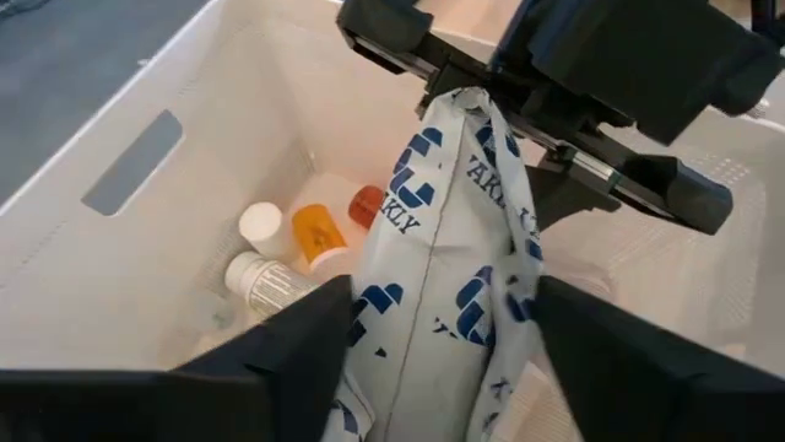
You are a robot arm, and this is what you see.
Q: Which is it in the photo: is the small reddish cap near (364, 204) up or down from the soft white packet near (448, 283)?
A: up
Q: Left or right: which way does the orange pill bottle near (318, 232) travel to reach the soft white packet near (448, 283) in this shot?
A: right
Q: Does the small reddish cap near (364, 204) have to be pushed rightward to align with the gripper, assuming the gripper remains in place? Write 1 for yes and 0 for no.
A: 1
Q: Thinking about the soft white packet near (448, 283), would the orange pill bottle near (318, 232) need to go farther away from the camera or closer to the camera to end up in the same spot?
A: closer
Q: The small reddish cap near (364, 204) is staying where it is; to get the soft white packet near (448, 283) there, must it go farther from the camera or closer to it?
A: farther
